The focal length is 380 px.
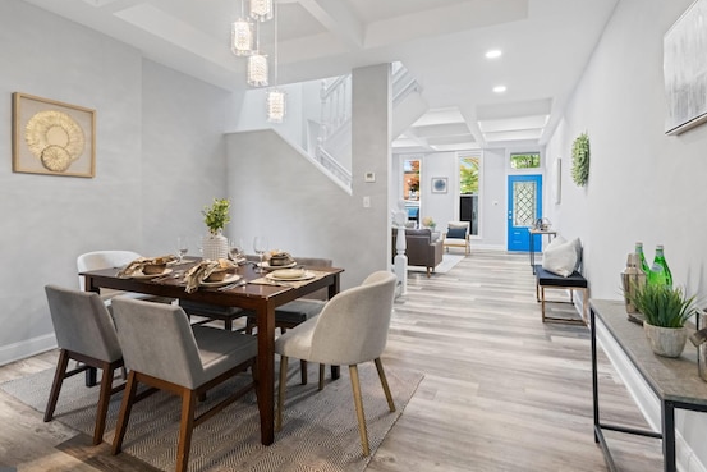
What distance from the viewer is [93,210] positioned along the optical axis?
336 centimetres

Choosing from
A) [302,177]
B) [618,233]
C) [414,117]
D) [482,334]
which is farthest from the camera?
[414,117]

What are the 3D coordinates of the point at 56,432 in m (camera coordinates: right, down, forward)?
(-1.54, 1.02, 1.97)

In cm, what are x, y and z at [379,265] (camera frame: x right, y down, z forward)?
(27, 32, 423)

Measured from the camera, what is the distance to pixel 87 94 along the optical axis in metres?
3.25

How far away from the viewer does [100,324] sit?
6.08 ft

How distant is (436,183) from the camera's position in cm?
1114

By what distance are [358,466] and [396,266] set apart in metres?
3.25

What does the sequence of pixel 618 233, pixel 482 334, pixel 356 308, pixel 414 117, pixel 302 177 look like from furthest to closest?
pixel 414 117 → pixel 302 177 → pixel 482 334 → pixel 618 233 → pixel 356 308

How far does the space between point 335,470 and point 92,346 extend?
1347 mm

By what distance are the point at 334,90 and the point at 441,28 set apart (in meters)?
3.65

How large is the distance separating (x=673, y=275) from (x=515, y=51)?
282 cm

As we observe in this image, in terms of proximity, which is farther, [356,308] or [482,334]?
[482,334]

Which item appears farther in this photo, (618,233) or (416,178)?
(416,178)

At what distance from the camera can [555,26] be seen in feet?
10.8

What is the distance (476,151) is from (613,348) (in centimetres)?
861

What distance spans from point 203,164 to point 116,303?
3.43 metres

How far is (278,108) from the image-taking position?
109 inches

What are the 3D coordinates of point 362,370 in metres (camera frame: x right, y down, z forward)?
(0.06, 0.96, 2.81)

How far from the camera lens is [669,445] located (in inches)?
41.5

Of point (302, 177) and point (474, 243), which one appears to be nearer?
point (302, 177)

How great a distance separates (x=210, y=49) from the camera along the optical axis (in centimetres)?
402

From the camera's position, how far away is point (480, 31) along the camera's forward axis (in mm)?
3373
